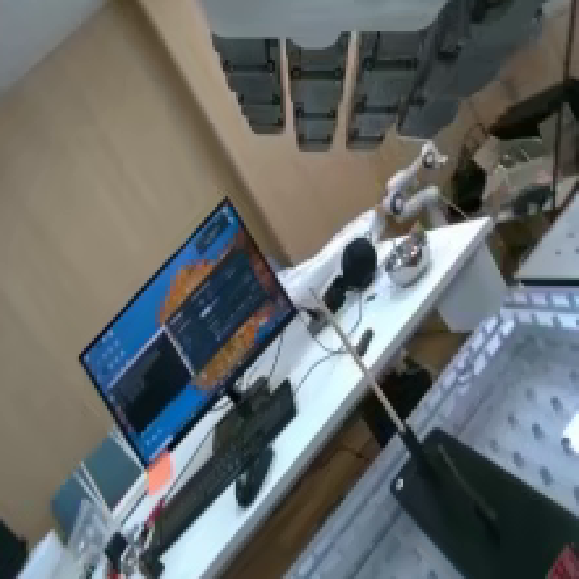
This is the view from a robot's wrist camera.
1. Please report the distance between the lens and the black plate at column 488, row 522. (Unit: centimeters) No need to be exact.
around 26 cm
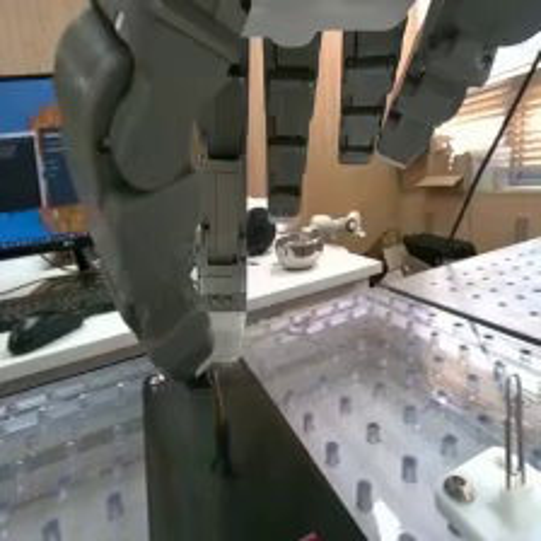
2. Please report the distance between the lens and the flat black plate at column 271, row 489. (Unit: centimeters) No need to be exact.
around 13 cm
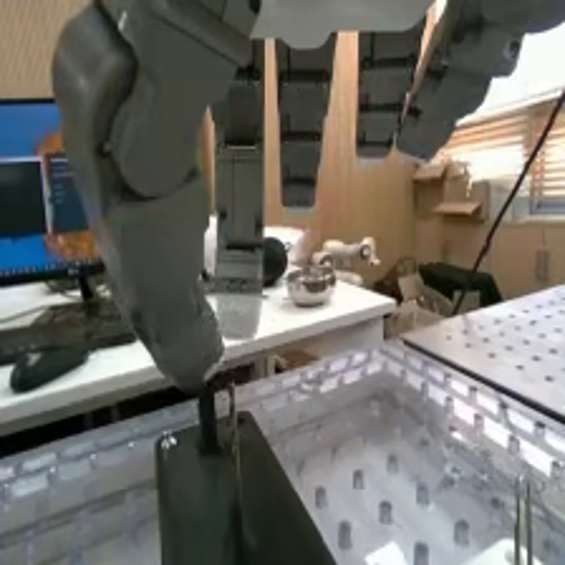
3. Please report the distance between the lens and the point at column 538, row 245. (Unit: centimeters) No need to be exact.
around 240 cm
